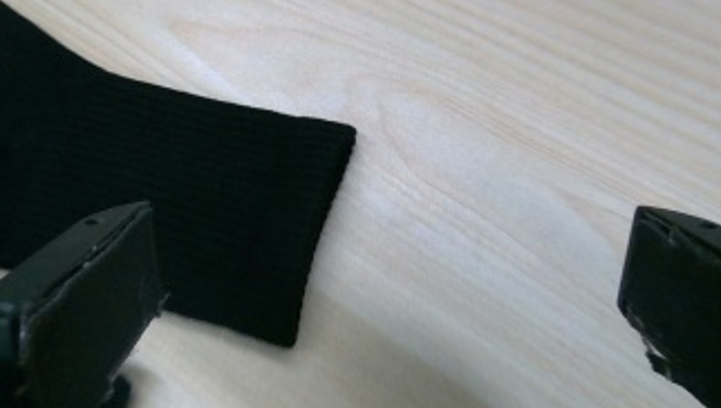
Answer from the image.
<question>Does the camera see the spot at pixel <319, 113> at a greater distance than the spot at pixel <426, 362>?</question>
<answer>yes</answer>
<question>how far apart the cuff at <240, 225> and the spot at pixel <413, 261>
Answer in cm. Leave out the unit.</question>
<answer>5.6</answer>
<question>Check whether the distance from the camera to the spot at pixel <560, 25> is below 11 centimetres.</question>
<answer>no</answer>
